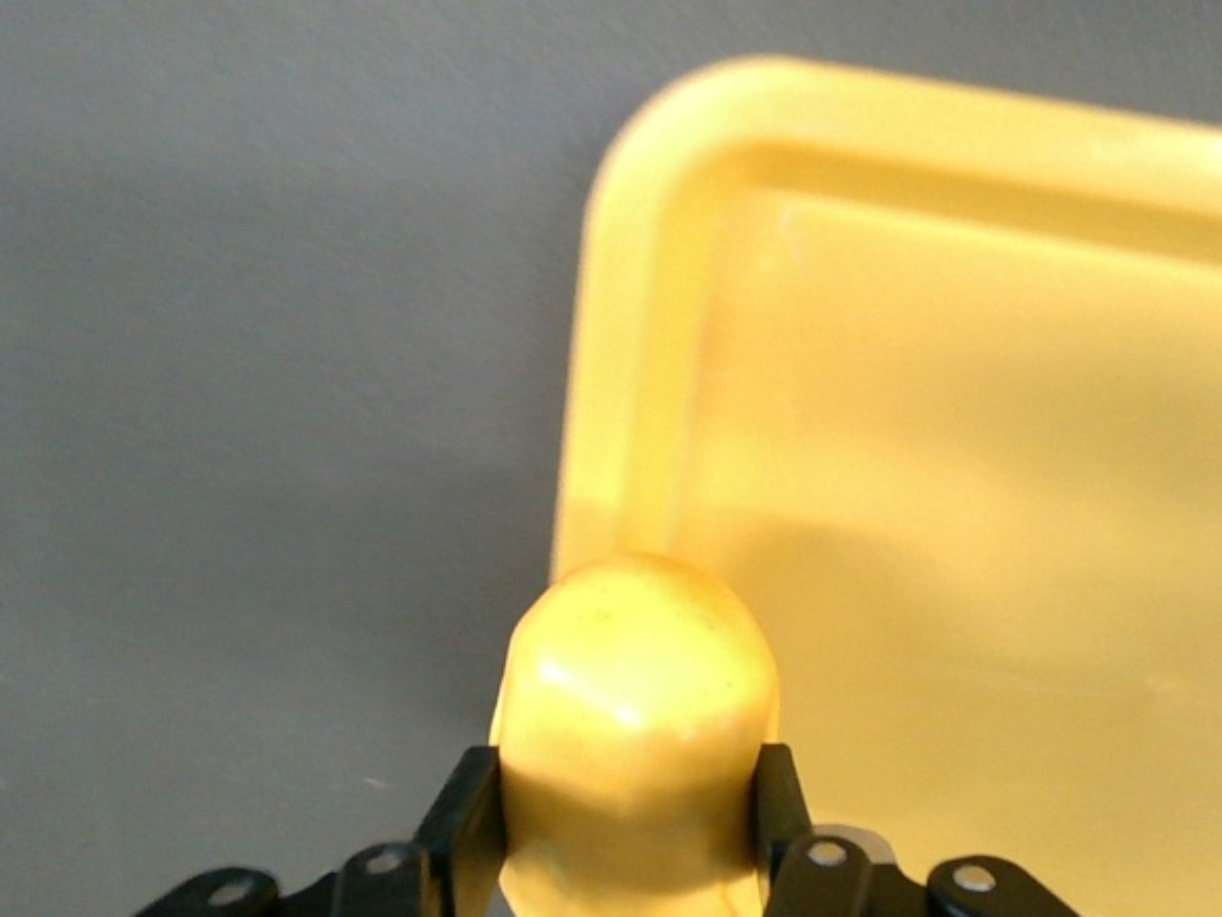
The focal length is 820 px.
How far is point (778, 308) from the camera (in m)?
0.20
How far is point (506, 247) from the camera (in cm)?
20.2
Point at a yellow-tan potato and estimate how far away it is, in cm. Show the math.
Location: (635, 717)
Opposite edges: (499, 765), (751, 782)
Size in pixels = √((751 − 499)² + (782 − 765)²) = 253 px
Actual size ≈ 4.6 cm
Depth = focal length × actual size ÷ size in pixels = 820 × 4.6 ÷ 253 = 14.9 cm
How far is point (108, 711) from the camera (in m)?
0.28
